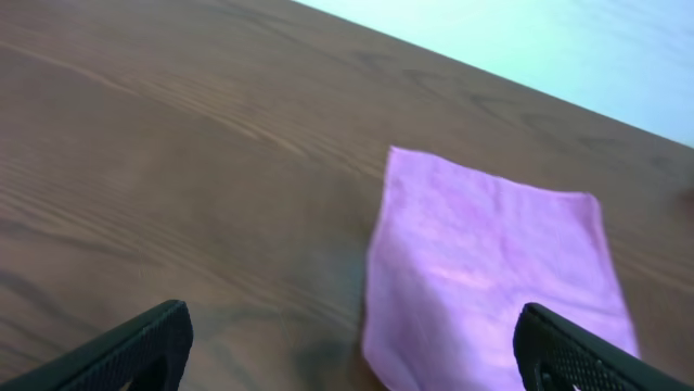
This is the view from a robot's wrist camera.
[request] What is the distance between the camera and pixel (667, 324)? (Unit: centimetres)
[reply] About 39.0 centimetres from the camera.
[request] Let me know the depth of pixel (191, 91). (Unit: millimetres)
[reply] Roughly 446 millimetres from the viewpoint.
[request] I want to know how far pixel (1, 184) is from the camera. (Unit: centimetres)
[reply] Approximately 32.6 centimetres.
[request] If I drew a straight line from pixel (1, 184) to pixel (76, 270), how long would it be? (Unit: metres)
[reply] Roughly 0.122 metres.
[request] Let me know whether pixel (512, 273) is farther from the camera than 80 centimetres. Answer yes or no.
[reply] no
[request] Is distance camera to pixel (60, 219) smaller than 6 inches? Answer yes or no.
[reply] no
